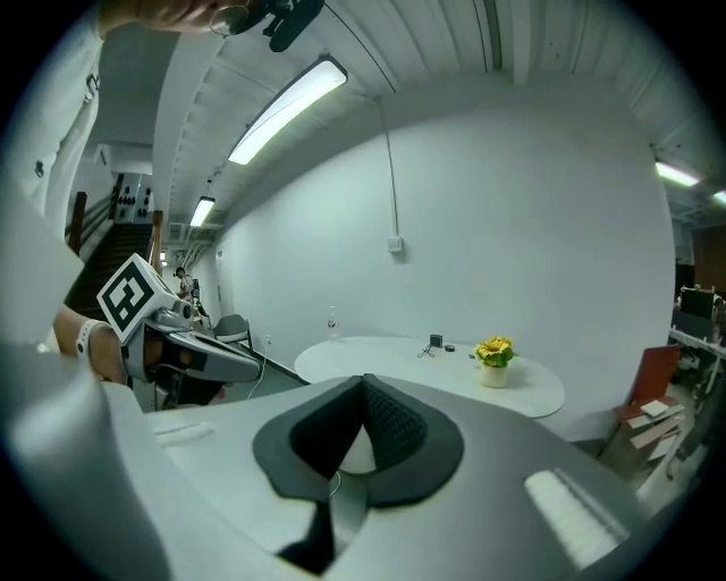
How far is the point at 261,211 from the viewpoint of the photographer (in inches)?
73.20

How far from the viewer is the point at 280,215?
1624 millimetres

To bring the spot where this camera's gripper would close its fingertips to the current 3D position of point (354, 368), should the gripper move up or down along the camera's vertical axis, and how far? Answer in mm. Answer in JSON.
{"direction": "down", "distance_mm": 300}

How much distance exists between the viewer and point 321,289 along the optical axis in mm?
1377

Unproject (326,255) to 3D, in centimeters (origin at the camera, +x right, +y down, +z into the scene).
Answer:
(-28.7, -25.4, 132.5)

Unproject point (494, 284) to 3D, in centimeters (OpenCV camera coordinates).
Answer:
(68.3, -2.0, 76.4)

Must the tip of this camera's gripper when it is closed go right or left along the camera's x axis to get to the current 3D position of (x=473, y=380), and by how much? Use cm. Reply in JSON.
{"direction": "right", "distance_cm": 42.0}

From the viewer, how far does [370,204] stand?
1.094m

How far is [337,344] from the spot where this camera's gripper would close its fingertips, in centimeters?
95.6

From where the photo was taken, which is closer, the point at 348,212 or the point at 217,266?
the point at 348,212

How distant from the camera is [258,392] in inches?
58.17

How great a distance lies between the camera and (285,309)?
5.489 ft

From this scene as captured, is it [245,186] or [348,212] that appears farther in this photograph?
[245,186]

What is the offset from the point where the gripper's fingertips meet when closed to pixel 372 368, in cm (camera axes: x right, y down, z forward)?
(5.1, 29.7, 60.0)

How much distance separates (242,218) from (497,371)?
10.405 feet

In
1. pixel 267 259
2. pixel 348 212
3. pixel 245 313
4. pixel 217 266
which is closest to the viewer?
pixel 348 212

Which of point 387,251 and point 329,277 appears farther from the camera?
point 329,277

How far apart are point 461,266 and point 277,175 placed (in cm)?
209.1

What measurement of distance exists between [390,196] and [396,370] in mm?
994

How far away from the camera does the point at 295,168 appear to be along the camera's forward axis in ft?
4.863

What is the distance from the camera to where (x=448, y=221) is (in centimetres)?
85.8

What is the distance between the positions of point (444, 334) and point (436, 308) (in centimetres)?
16.0

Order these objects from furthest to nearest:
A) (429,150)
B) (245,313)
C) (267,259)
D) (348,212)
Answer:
1. (245,313)
2. (267,259)
3. (348,212)
4. (429,150)

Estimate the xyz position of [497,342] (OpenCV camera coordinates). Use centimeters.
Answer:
(46.7, 18.8, 49.1)

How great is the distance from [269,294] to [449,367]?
1879 mm

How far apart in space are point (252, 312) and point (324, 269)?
1.532 meters

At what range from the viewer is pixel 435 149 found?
833 millimetres
